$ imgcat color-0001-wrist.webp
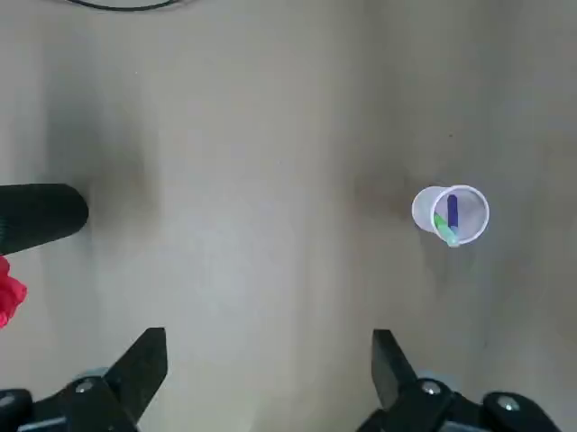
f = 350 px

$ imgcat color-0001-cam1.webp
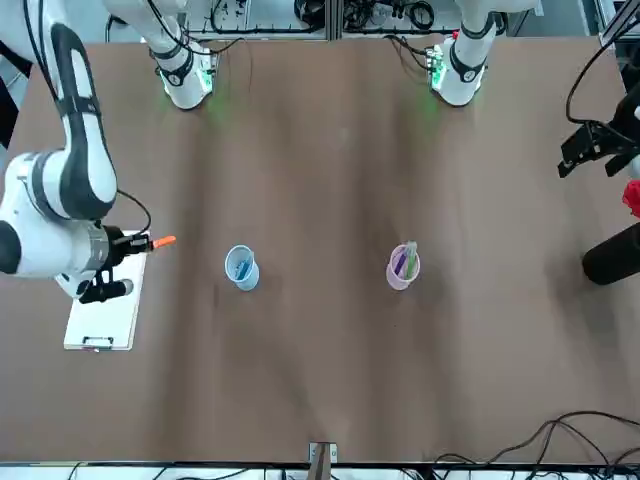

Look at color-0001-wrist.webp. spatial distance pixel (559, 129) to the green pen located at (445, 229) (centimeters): 30.0
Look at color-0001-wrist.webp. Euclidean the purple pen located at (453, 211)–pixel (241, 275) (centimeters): 39.0
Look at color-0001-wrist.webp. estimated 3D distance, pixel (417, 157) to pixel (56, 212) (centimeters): 59.4
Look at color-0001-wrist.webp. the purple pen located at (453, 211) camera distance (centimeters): 60.1
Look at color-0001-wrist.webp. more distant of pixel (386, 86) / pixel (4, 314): pixel (386, 86)
